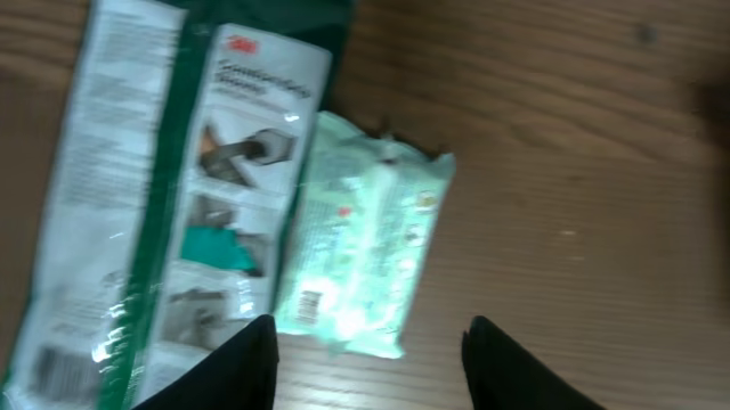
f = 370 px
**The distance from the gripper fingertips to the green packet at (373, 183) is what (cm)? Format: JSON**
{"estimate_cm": 11.6}

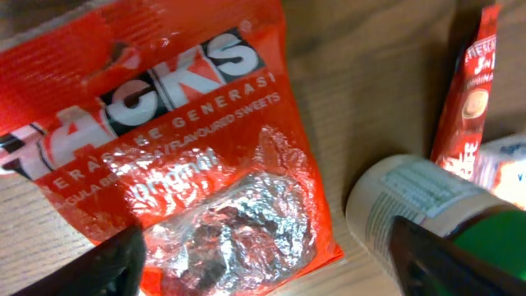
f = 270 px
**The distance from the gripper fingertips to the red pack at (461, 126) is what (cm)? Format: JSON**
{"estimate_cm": 14.0}

